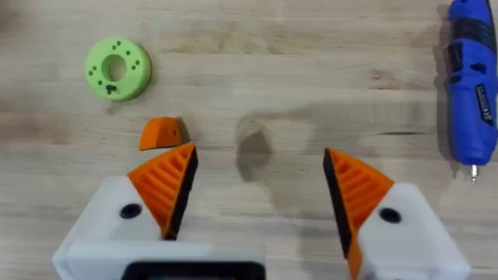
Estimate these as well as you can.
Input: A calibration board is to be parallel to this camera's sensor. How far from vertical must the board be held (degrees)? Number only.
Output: 84
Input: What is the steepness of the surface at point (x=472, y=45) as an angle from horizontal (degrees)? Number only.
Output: 19
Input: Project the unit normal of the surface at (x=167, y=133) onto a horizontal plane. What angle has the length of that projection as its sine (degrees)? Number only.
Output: 83
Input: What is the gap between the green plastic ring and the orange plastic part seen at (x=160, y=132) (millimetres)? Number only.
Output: 58
